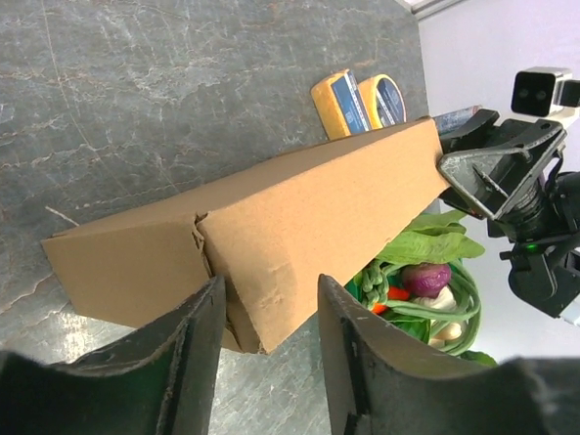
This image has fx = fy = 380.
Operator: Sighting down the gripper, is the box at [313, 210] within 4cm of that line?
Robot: yes
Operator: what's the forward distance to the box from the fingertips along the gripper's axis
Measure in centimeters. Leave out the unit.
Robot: 4.8
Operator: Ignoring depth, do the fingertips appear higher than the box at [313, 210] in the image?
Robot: no
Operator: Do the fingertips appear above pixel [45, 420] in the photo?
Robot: yes
